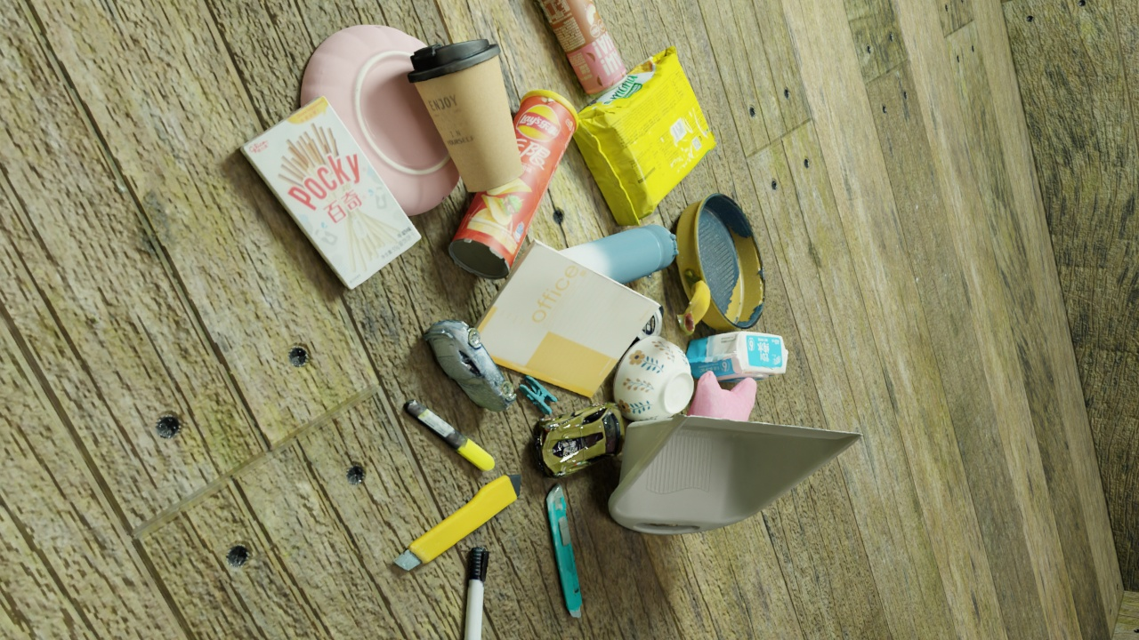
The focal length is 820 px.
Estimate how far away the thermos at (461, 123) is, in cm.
79.6
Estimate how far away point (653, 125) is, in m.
1.04
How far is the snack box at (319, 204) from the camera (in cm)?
74.3
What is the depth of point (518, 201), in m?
0.86
